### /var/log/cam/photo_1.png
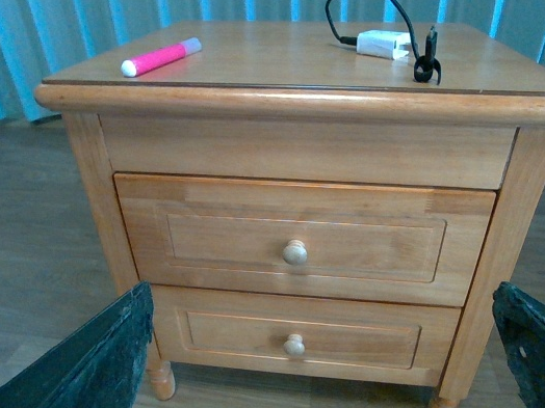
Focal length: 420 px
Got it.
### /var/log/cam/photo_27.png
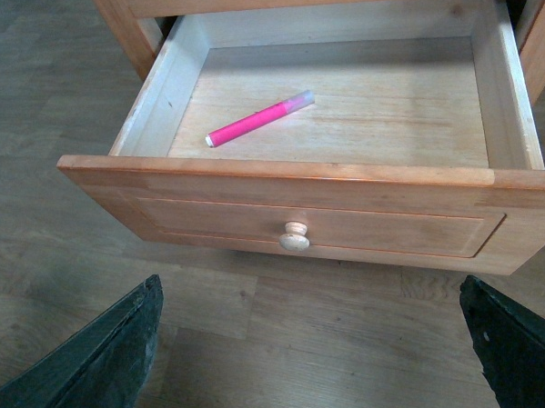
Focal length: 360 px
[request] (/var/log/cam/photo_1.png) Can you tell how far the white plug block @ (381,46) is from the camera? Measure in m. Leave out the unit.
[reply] 0.428
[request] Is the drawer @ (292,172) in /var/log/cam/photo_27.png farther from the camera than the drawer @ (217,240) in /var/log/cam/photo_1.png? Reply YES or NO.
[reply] NO.
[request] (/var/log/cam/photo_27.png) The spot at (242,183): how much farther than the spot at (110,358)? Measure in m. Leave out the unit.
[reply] 0.183
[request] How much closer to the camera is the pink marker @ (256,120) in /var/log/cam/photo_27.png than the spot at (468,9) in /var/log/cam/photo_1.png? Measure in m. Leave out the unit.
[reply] 0.785
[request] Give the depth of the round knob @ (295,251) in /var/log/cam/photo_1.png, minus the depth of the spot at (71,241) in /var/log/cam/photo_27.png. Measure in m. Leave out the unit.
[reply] -0.353
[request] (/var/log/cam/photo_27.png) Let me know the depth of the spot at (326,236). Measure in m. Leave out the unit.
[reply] 0.308
